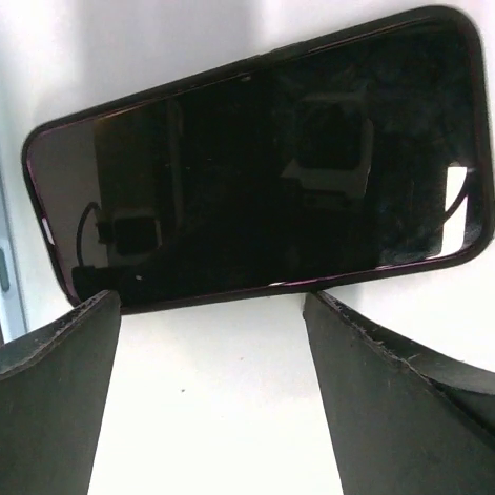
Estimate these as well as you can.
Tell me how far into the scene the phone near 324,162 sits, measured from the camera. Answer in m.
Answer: Around 0.13 m.
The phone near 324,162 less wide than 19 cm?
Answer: Yes.
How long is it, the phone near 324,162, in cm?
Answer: Around 16 cm.
